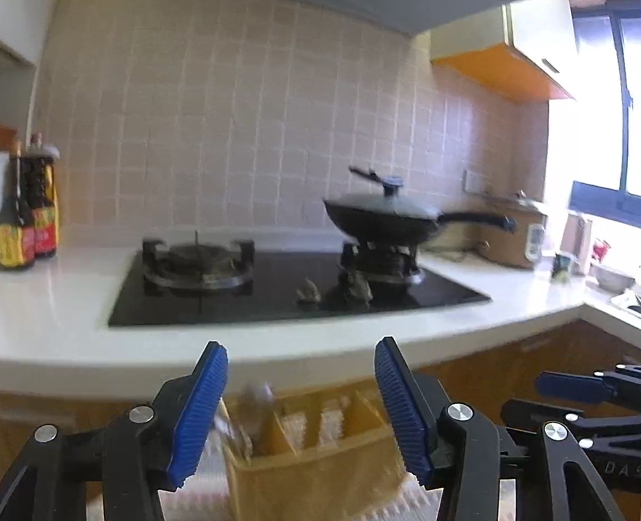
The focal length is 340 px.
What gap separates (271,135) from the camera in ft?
2.94

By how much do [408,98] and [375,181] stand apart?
1.757 ft

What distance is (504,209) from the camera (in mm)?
1048

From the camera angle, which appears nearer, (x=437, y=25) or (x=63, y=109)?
(x=63, y=109)

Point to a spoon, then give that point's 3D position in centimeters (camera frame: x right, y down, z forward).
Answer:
[256, 395], at (-5.1, 11.0, 25.7)

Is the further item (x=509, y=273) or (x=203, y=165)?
(x=509, y=273)

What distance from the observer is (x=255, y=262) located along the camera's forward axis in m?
0.75

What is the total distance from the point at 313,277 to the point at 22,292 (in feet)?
1.86

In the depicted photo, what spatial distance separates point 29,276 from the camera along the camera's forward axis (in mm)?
489

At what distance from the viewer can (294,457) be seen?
202 millimetres

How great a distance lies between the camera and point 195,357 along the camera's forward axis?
35.9 cm

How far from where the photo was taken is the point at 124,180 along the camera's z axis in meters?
0.77

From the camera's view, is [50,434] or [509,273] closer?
[50,434]

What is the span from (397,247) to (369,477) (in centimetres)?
57.2

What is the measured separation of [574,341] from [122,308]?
1101 millimetres

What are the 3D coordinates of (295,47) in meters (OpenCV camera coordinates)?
(-0.064, -0.618, 0.845)

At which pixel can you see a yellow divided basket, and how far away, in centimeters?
(314, 473), 21.4 centimeters

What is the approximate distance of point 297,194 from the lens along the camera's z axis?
3.187ft

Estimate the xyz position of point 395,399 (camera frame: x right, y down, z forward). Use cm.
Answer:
(2.5, 4.5, 10.2)
